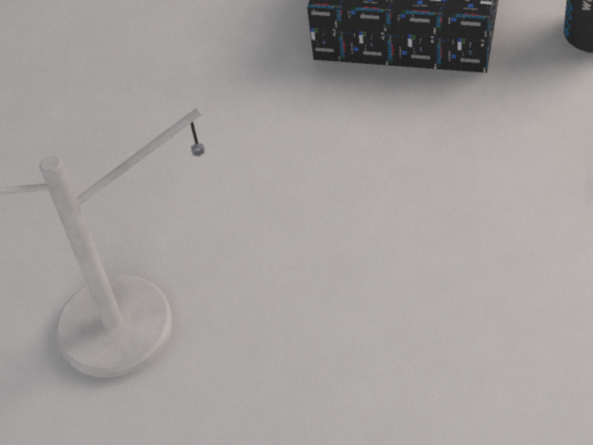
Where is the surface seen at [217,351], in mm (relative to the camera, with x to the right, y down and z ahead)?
(-69, 113, 1049)

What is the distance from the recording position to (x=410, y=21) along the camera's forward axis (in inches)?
46.86

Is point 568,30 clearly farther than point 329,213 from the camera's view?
Yes

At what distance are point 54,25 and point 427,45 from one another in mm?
423

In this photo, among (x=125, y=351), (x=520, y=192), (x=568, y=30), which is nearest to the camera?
(x=125, y=351)

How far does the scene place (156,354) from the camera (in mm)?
1046

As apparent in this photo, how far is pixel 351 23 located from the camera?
1209 mm

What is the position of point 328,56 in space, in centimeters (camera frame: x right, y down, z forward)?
(3.3, -17.3, 125.2)

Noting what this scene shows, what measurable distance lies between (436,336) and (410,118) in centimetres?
25.8

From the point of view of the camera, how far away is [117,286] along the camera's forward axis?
108.6 centimetres

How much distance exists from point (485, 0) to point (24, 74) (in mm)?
494

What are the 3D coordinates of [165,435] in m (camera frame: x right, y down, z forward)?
(-0.110, 0.178, 1.003)

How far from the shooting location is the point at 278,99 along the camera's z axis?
4.039 feet

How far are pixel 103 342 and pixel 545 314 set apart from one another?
385mm

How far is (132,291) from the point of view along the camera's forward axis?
1.08 metres

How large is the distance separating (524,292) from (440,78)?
0.904ft

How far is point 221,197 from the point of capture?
1158 mm

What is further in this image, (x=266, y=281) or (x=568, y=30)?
(x=568, y=30)

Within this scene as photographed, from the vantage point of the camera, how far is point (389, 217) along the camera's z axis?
1122 mm

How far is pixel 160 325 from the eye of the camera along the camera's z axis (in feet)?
3.46

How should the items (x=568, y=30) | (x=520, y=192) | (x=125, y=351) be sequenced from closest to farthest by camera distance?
(x=125, y=351) → (x=520, y=192) → (x=568, y=30)

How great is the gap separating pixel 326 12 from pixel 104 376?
0.43 m

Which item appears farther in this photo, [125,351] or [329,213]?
[329,213]
